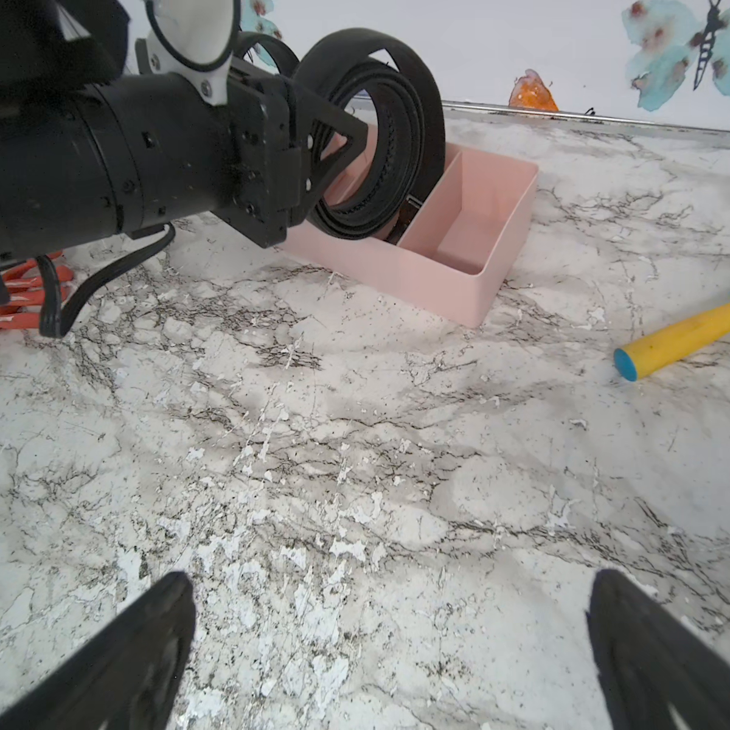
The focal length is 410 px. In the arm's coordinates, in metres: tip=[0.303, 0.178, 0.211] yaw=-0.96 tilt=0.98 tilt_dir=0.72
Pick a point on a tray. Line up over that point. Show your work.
Tray: at (463, 253)
Going straight down, the gripper lands at: (432, 604)
Error right in the picture ≈ 0.046 m
Error up in the picture ≈ 0.272 m
Picture right, in the arm's axes = (cos(yaw), sin(yaw)) = (cos(-0.96), sin(-0.96)) = (0.574, -0.819)
Picture up, in the arm's axes = (-sin(yaw), cos(yaw)) = (0.819, 0.574)
Move = error right × picture right + error up × picture up = 0.046 × (0.574, -0.819) + 0.272 × (0.819, 0.574) = (0.249, 0.118) m
Target = tip + move = (0.303, 0.178) + (0.249, 0.118) = (0.552, 0.296) m
Distance to move = √(0.249² + 0.118²) = 0.276 m
Lined up to begin with (within 0.02 m)? 0.276 ≥ 0.02, so no
